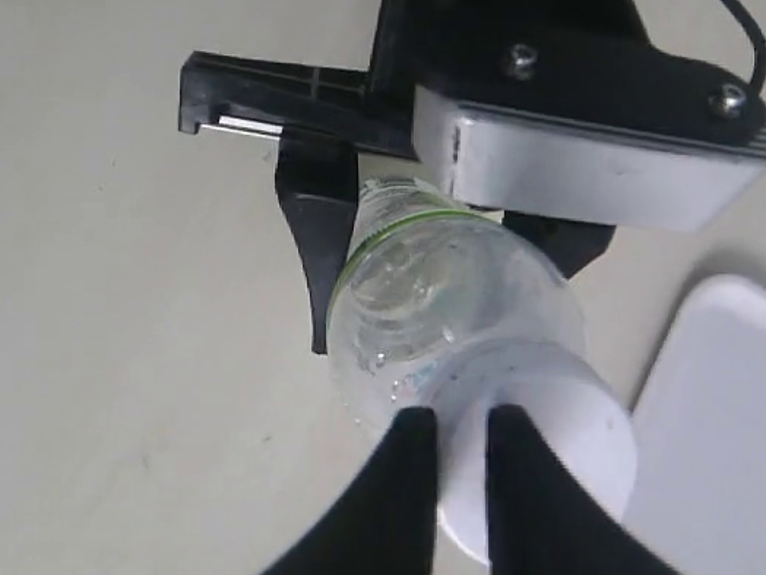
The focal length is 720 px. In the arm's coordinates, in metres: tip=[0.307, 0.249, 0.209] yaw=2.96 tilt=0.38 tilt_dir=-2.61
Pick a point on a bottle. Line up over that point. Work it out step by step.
Bottle: pixel (452, 318)
Going straight down, the gripper lands at: (465, 462)
Offset right in the picture: about 0.009 m
Offset up in the picture: about 0.017 m
Picture right, in the arm's axes = (cos(yaw), sin(yaw)) = (cos(2.96), sin(2.96)) = (-0.984, 0.181)
Picture up, in the arm's axes = (-sin(yaw), cos(yaw)) = (-0.181, -0.984)
Move = offset right * picture right + offset up * picture up = 0.009 * (-0.984, 0.181) + 0.017 * (-0.181, -0.984) = (-0.012, -0.015) m
New position = tip + move = (0.307, 0.249) + (-0.012, -0.015) = (0.295, 0.234) m
Length of the move = sqrt((-0.012)^2 + (-0.015)^2) = 0.019 m
Lined up already (within 0.02 m)? 0.019 < 0.02, so yes
